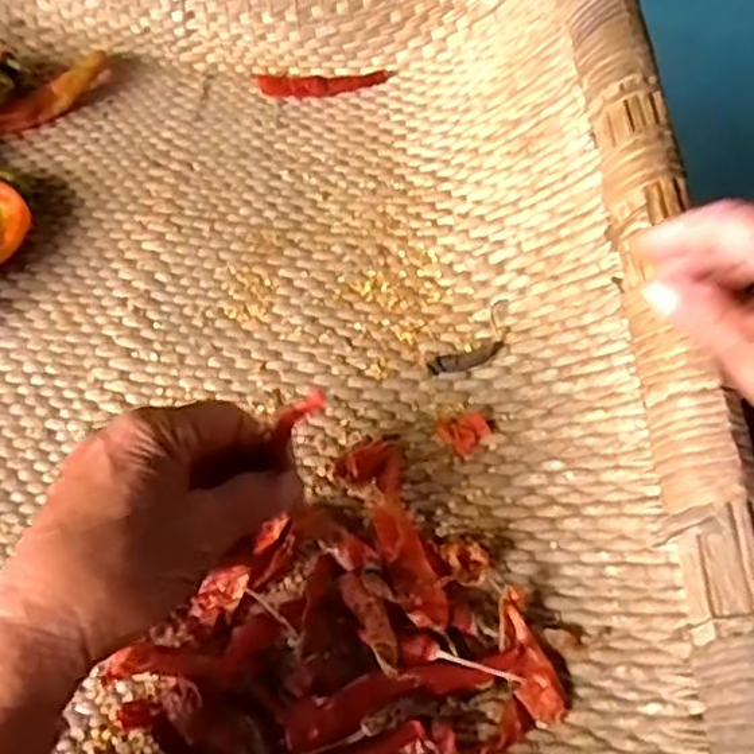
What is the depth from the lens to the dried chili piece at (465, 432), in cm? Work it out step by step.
Edges: (447, 446), (482, 412)
Actual size parallel to the image plane ≈ 2.6 cm
Size in the image = √((482 - 447)² + (446 - 412)²) = 49 px
Focal length ≈ 780 px
Distance from the camera = focal length × actual size / size in the image = 780 × 2.6 / 49 = 41.4 cm
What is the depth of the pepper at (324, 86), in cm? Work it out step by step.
Edges: (254, 80), (394, 75)
Actual size parallel to the image plane ≈ 10.6 cm
Size in the image = √((394 - 254)² + (80 - 75)²) = 140 px
Distance from the camera = focal length × actual size / size in the image = 780 × 10.6 / 140 = 59.1 cm
